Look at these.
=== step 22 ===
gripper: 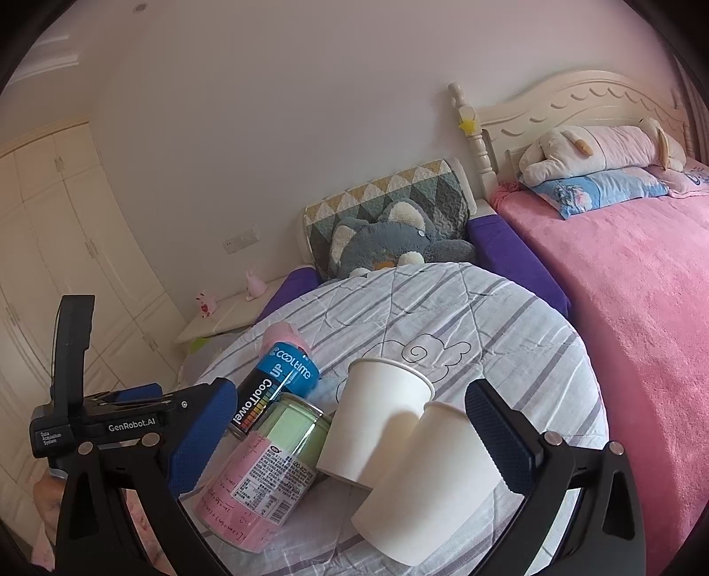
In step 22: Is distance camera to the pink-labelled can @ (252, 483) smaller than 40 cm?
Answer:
Yes
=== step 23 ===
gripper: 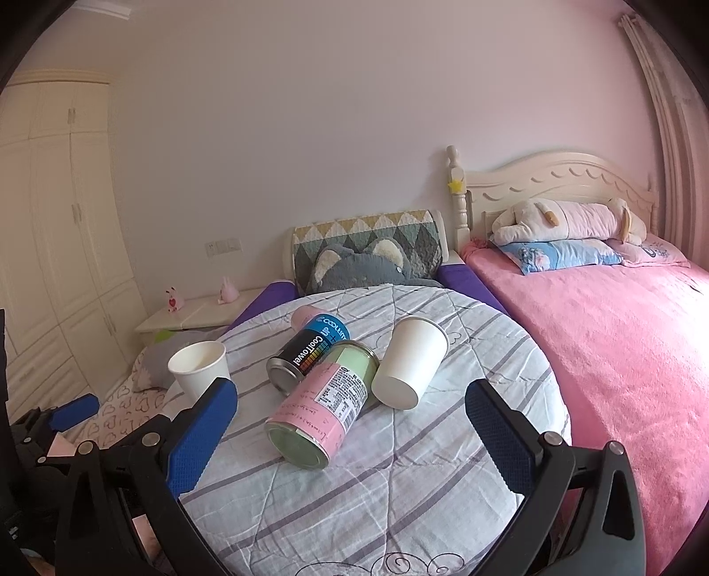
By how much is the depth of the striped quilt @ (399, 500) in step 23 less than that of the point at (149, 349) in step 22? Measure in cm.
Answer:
144.8 cm
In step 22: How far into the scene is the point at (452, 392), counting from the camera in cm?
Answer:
22.2 cm
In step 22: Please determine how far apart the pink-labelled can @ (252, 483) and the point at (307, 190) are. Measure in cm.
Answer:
128.4 cm
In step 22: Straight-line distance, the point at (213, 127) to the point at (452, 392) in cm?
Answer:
156.5 cm
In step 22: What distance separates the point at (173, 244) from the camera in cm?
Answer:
159.1 cm
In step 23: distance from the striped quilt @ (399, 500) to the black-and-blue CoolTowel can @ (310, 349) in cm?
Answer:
20.1 cm
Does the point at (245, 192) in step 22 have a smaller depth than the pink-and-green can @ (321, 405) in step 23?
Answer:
No
